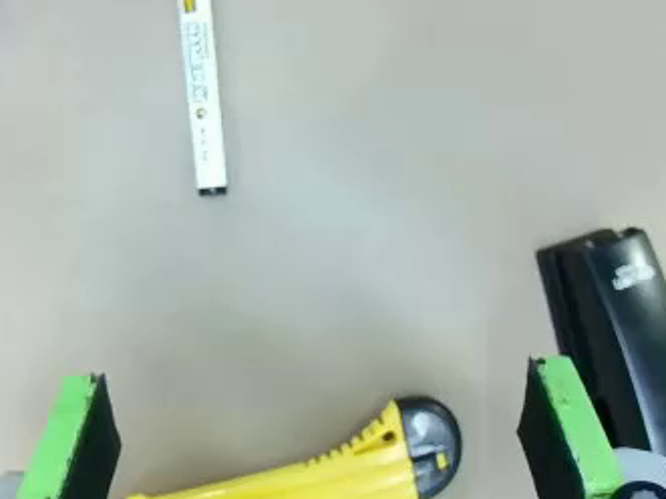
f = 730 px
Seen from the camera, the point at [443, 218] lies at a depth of 26 cm.
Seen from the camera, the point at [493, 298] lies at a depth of 26 cm.
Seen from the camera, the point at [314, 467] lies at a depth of 24 cm.
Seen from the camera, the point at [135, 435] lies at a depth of 24 cm.
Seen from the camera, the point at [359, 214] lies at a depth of 25 cm.
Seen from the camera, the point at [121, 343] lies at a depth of 23 cm.
